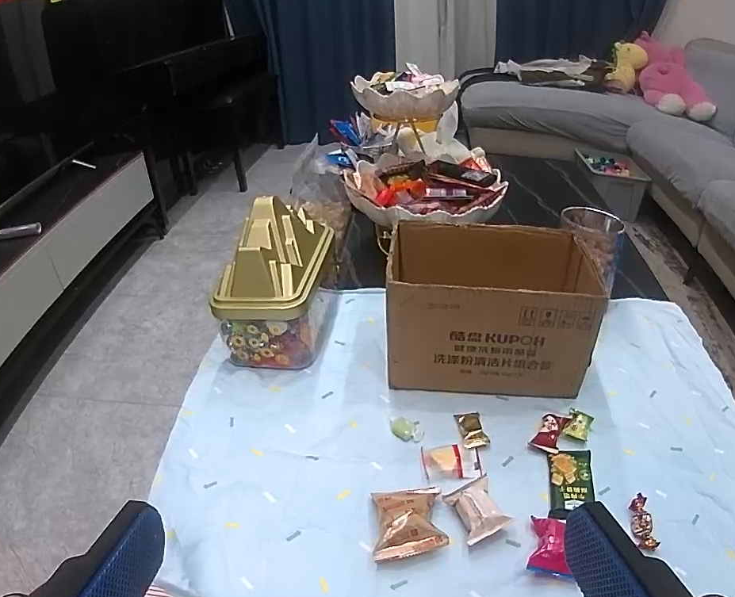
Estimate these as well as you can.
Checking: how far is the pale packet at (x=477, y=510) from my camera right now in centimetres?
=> Depth: 40.3 cm.
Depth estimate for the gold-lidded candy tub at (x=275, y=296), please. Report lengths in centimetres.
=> Looks like 56.0 cm.
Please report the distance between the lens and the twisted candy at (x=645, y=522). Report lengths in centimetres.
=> It's about 37.8 cm away.
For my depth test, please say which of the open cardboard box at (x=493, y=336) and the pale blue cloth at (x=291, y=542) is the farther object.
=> The open cardboard box, by depth.
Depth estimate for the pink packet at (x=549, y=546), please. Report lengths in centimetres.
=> Close to 35.8 cm.
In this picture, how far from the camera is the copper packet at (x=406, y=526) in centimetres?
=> Approximately 38.6 cm.
